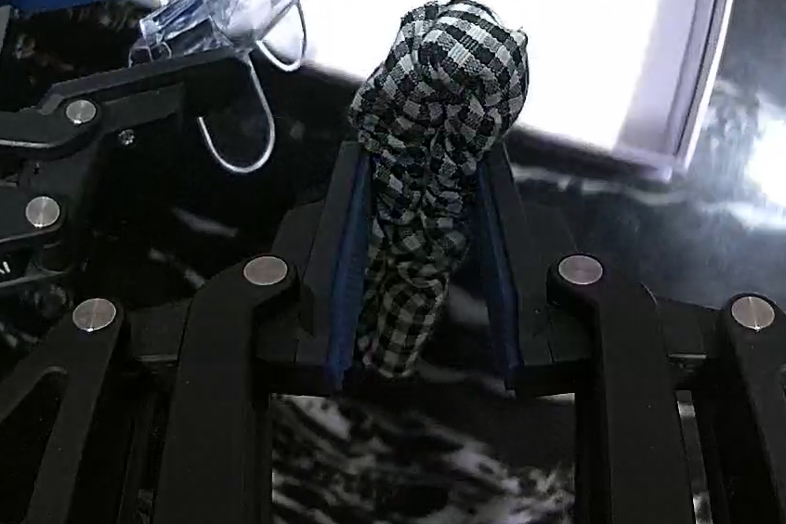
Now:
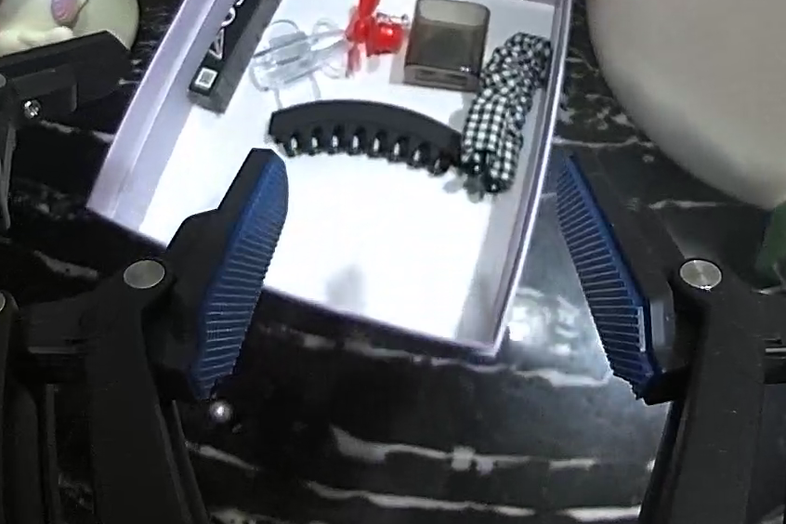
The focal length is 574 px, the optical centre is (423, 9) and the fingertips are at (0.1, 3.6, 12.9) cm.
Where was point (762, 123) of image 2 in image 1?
out of view
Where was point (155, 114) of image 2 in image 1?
out of view
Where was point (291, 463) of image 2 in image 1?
[384, 330]
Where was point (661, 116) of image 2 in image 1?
out of view
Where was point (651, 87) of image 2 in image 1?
out of view
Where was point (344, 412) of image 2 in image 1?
[458, 258]
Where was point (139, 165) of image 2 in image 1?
out of view
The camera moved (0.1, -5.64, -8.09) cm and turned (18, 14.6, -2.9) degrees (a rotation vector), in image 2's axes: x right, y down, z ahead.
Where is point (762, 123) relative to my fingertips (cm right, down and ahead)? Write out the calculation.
Match in image 1: out of view, so can't triangulate
Depth: about 24.1 cm
Right of the camera: about 16.5 cm
Down from the camera: about 5.6 cm
Offset = (right, down, depth) - fingertips = (16.5, 5.6, 24.1) - (0.1, 3.6, 12.9) = (16.4, 2.0, 11.2) cm
Would the fingertips close on that exact spot? no
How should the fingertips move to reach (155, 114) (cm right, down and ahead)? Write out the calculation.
Match in image 1: out of view, so can't triangulate
Depth: about 31.0 cm
Right of the camera: about -15.9 cm
Down from the camera: about 6.3 cm
Offset = (right, down, depth) - fingertips = (-15.9, 6.3, 31.0) - (0.1, 3.6, 12.9) = (-16.0, 2.7, 18.1) cm
Would the fingertips close on that exact spot? no
